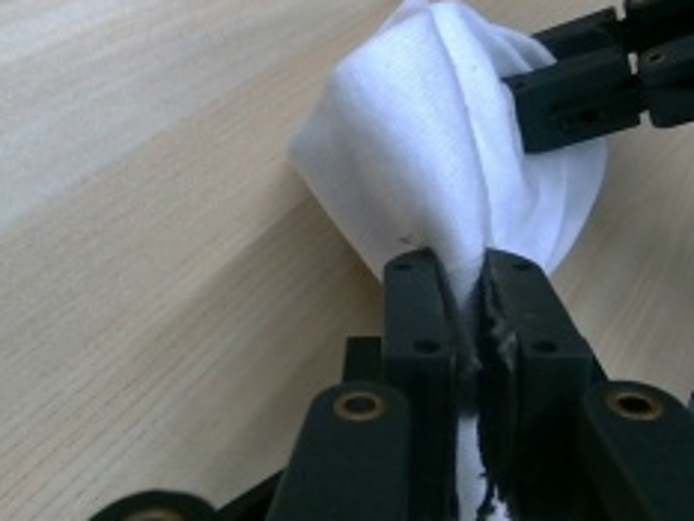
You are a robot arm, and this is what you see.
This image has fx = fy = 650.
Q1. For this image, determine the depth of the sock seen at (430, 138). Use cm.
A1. approximately 11.0 centimetres

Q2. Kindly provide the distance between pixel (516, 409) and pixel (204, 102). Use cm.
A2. approximately 11.7 centimetres

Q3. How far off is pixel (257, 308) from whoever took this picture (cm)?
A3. approximately 16.0 centimetres

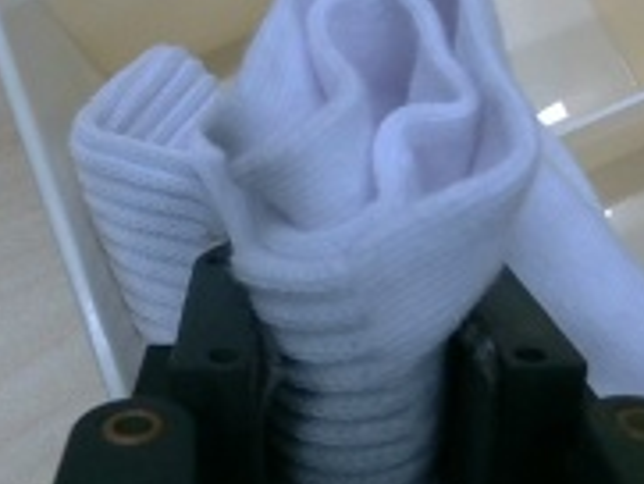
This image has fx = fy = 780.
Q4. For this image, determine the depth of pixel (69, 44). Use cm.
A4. approximately 15.0 centimetres

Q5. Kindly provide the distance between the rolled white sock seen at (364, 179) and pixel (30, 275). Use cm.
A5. approximately 12.3 centimetres

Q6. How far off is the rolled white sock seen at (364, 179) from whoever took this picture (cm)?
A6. approximately 8.6 centimetres

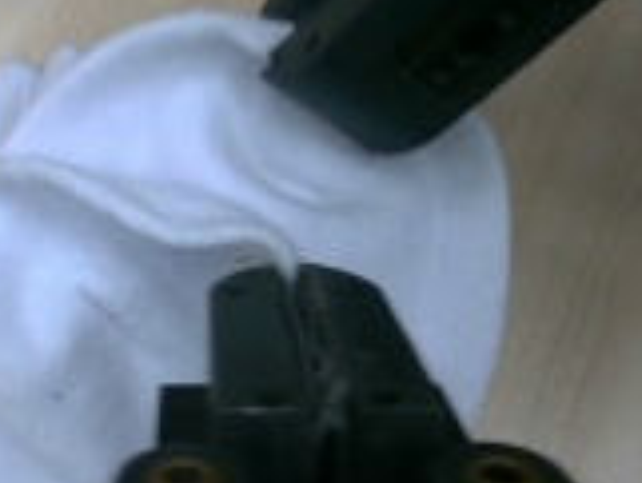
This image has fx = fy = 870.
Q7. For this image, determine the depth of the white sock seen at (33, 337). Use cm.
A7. approximately 10.0 centimetres

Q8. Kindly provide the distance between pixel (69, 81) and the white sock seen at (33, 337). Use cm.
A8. approximately 4.1 centimetres

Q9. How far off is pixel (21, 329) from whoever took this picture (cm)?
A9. approximately 10.0 centimetres

